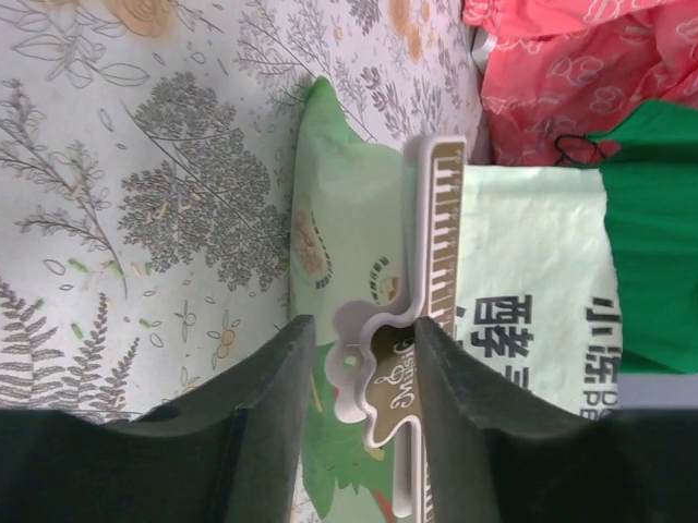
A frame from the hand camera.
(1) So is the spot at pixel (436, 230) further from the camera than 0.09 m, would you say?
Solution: Yep
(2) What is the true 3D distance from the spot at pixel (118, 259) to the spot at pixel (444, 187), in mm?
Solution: I'd say 139 mm.
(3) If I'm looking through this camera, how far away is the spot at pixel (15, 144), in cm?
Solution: 16.1 cm or so.
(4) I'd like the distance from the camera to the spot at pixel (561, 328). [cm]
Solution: The depth is 17.0 cm.
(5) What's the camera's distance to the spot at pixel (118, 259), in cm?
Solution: The spot at pixel (118, 259) sits about 19.9 cm away.
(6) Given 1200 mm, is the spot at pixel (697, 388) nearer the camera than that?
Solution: Yep
